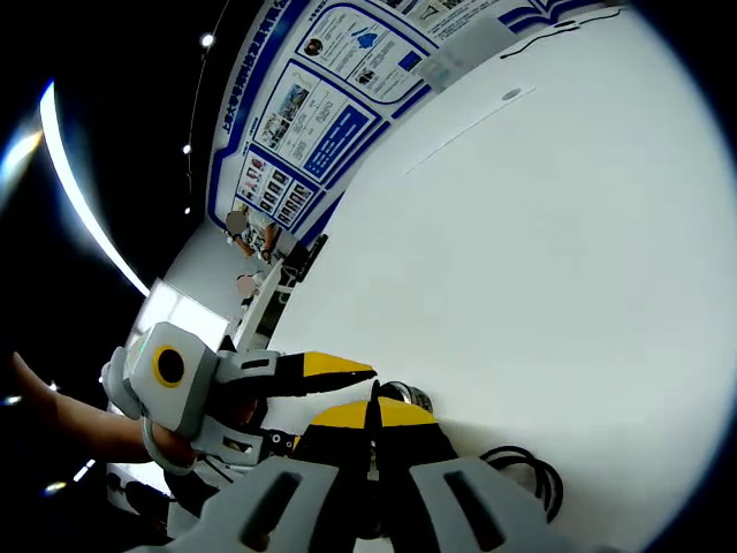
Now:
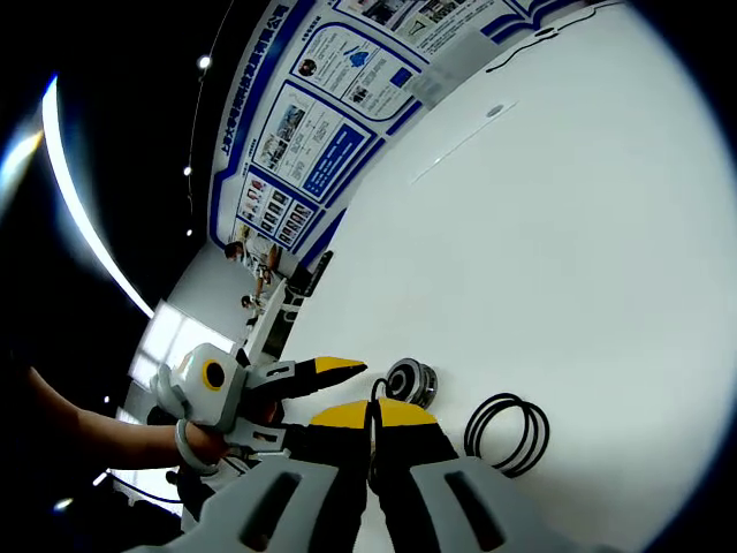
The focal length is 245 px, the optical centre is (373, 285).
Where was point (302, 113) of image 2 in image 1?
[305, 93]
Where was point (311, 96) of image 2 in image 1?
[316, 76]
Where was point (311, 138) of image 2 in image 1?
[314, 119]
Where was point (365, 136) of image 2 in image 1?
[370, 118]
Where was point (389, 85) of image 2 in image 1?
[397, 69]
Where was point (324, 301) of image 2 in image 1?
[314, 290]
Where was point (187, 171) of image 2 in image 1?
[186, 149]
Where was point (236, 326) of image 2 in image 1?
[231, 305]
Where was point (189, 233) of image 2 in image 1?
[187, 211]
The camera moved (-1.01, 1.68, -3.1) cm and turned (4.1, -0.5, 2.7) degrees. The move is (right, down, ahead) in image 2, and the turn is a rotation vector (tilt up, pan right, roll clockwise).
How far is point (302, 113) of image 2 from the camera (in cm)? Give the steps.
Match in image 1: (305, 93)
Lens distortion: too large to triangulate
Estimated depth ≈ 186.6 cm
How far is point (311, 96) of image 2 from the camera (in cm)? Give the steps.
Match in image 1: (316, 76)
Lens distortion: too large to triangulate
Estimated depth ≈ 169.4 cm
